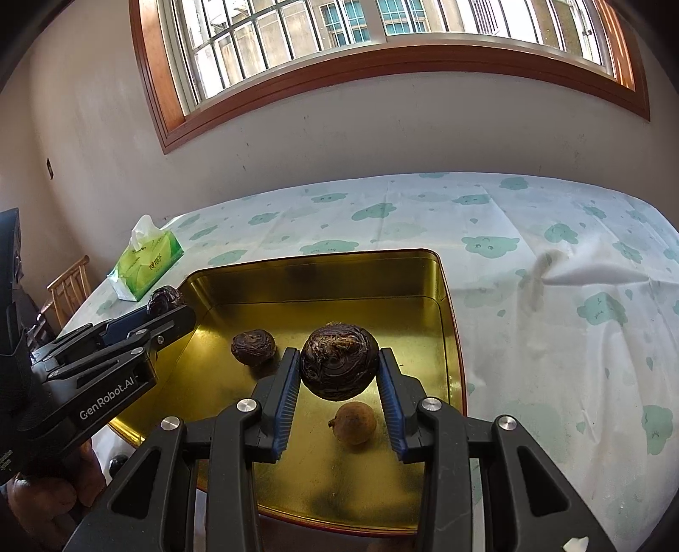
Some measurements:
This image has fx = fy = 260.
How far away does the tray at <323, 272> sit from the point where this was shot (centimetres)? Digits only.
21.7

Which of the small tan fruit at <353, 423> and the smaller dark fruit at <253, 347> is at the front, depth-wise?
small tan fruit

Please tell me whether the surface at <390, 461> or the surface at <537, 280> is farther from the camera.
surface at <537, 280>

